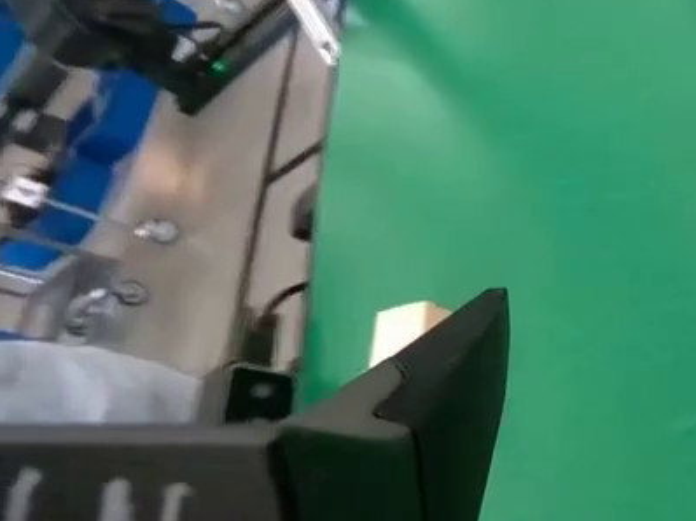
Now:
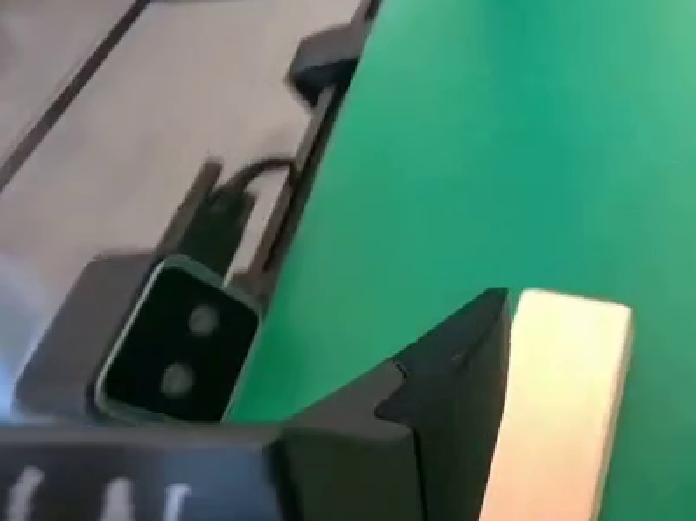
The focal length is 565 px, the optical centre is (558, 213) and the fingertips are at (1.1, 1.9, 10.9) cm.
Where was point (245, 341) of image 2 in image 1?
[291, 395]
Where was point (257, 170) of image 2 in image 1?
[281, 297]
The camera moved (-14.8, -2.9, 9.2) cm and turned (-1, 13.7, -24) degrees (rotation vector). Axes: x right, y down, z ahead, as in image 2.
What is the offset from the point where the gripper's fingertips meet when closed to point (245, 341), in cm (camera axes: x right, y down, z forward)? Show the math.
Same point in image 1: (291, 395)
Lens distortion: small
Without the rotation = (291, 395) rotated by (1, -13.7, 24) degrees = (43, 239)
Parallax in x = 43 - 245 = -202 px
Pixels from centre = 43 - 558 = -515 px
Depth = (focal length * move right - pixels from centre * move ahead) / parallax = (565 * (-14.8) - (-515) * 9.2) / (-202) = (-8362 - (-4738)) / (-202) = -3624 / (-202) = 17.9 cm
Right of the camera = (x - centre x) * depth / focal length = (245 - 558) * 17.9 / 565 = -9.9 cm
Down from the camera = (y - centre y) * depth / focal length = (341 - 213) * 17.9 / 565 = 4.1 cm
From the fingertips = (right, down, depth) - fingertips = (-9.9, 4.1, 17.9) - (1.1, 1.9, 10.9) = (-11.0, 2.2, 7.0) cm
Would closing now pinch that exact spot? no
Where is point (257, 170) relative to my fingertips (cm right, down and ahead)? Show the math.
Same point in image 1: (281, 297)
Lens distortion: small
Without the rotation = (281, 297) rotated by (1, -13.7, 24) degrees = (80, 129)
Parallax in x = 80 - 257 = -177 px
Pixels from centre = 80 - 558 = -478 px
Depth = (focal length * move right - pixels from centre * move ahead) / parallax = (565 * (-14.8) - (-478) * 9.2) / (-177) = (-8362 - (-4397.6)) / (-177) = -3964.4 / (-177) = 22.4 cm
Right of the camera = (x - centre x) * depth / focal length = (257 - 558) * 22.4 / 565 = -11.9 cm
Down from the camera = (y - centre y) * depth / focal length = (170 - 213) * 22.4 / 565 = -1.7 cm
From the fingertips = (right, down, depth) - fingertips = (-11.9, -1.7, 22.4) - (1.1, 1.9, 10.9) = (-13.0, -3.6, 11.5) cm
Would closing now pinch that exact spot? no
